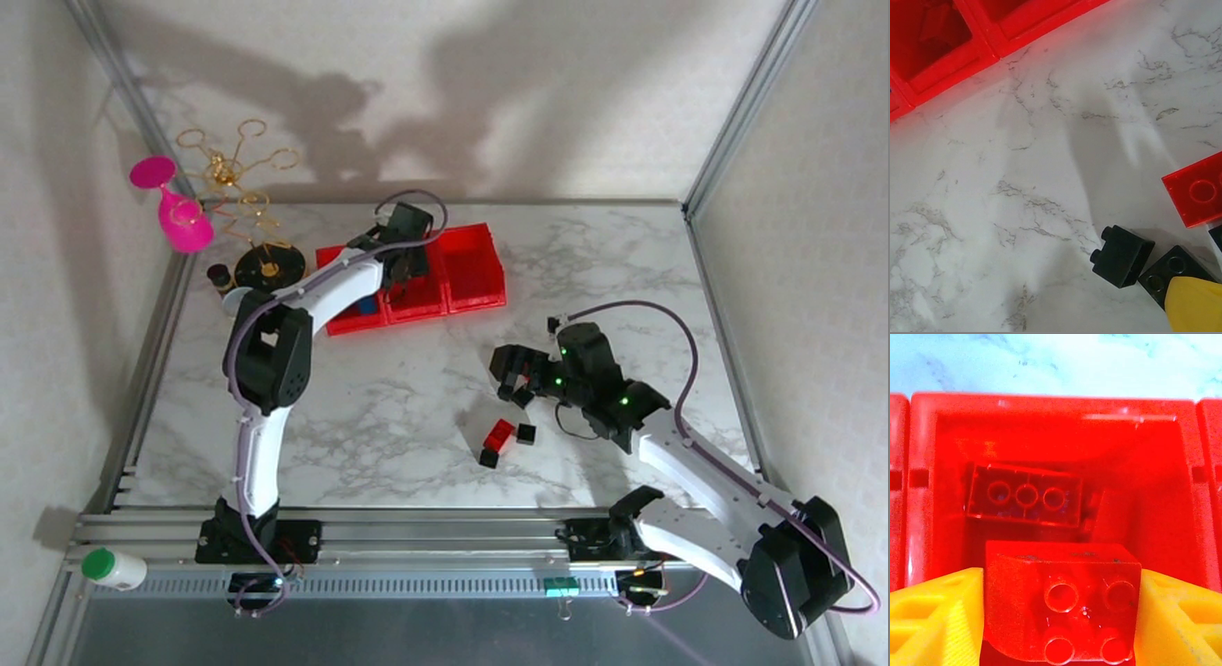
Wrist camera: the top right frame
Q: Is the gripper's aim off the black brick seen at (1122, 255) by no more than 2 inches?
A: No
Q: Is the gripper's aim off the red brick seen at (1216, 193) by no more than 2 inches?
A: No
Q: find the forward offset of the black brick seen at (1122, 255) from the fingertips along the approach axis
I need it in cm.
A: 7.1 centimetres
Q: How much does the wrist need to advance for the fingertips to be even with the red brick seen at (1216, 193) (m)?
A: 0.076 metres
